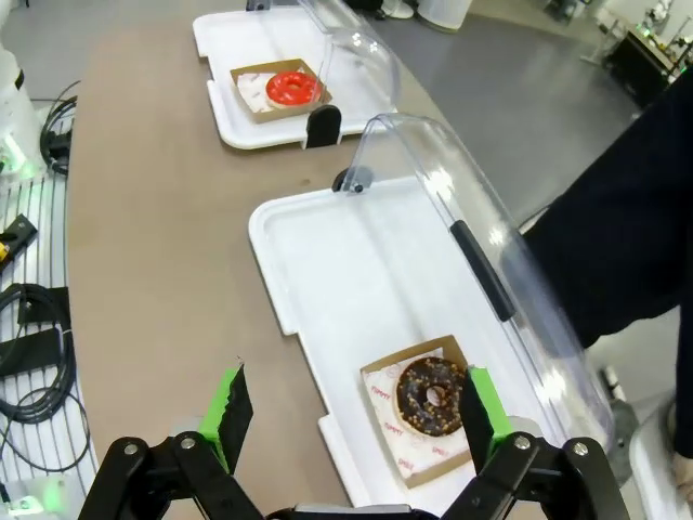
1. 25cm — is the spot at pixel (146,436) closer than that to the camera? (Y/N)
N
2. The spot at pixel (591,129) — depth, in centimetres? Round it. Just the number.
263
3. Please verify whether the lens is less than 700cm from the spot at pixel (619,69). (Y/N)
Y
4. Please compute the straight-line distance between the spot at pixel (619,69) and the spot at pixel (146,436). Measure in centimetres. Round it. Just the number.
583
